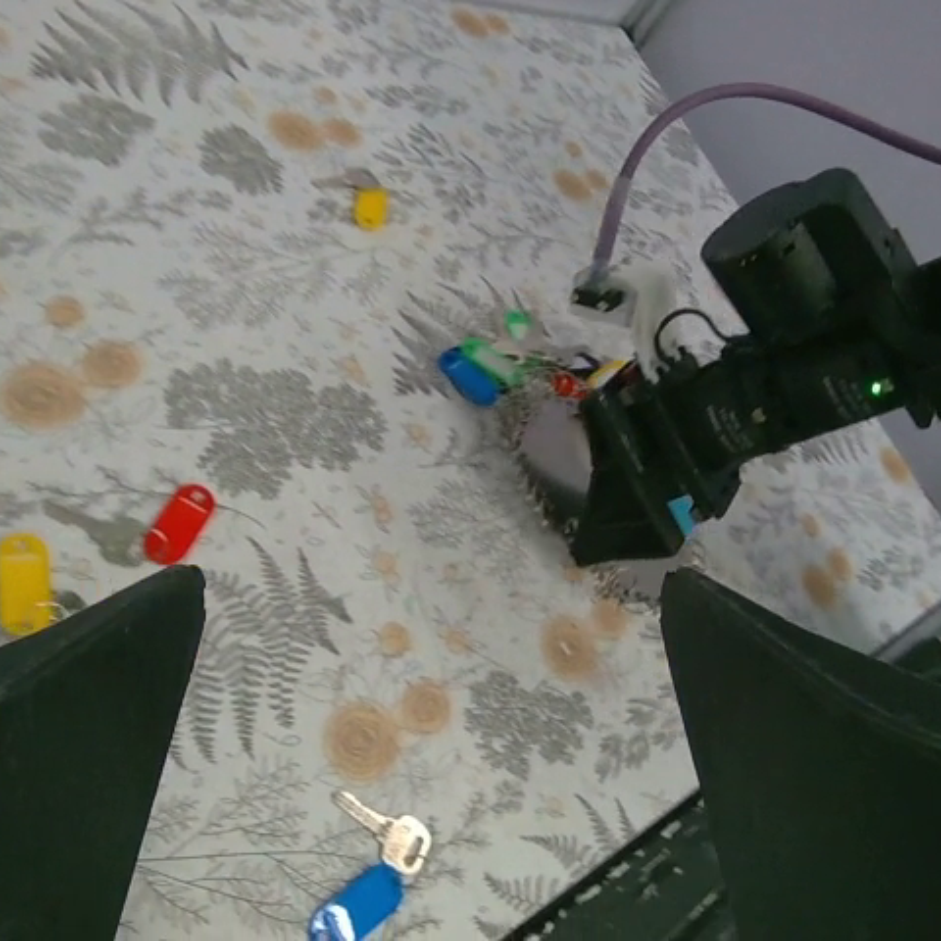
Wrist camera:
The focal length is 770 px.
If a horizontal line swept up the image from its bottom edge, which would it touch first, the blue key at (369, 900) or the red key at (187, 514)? The blue key
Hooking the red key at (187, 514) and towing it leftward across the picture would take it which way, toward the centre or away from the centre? Away from the centre
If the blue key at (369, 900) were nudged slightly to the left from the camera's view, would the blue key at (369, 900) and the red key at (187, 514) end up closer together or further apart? Closer together
